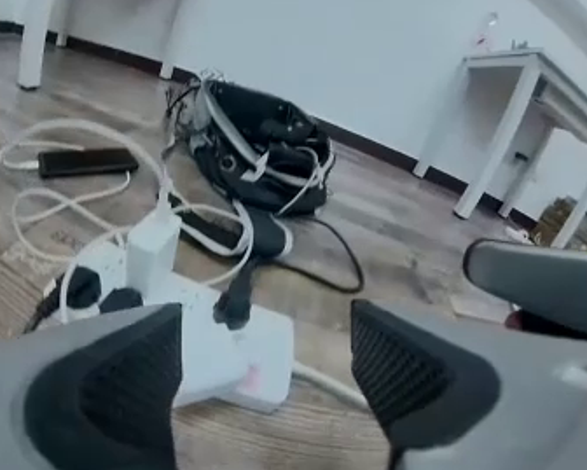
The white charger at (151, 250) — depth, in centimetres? 18.8cm
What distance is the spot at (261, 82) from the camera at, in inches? 51.1in
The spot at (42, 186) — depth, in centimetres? 29.1cm
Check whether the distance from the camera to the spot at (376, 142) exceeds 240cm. No
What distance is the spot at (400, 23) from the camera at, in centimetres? 108.4cm
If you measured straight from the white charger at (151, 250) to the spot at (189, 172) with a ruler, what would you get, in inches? 14.2in
